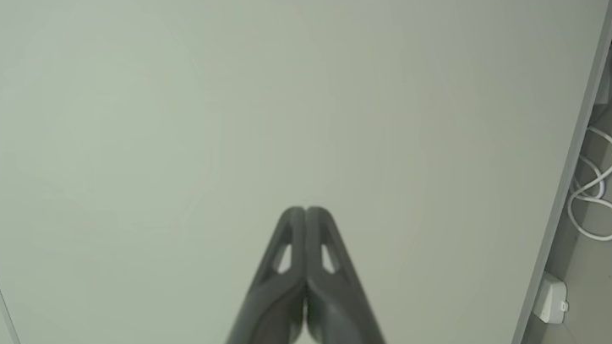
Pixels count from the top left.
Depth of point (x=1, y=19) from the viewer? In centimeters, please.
67.2 cm
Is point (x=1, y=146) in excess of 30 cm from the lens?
Yes
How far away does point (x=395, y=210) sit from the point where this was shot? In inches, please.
30.4 in
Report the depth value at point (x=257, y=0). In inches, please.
25.5 in
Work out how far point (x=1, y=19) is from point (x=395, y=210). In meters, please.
0.744 m
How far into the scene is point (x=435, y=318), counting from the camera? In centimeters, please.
86.8 cm
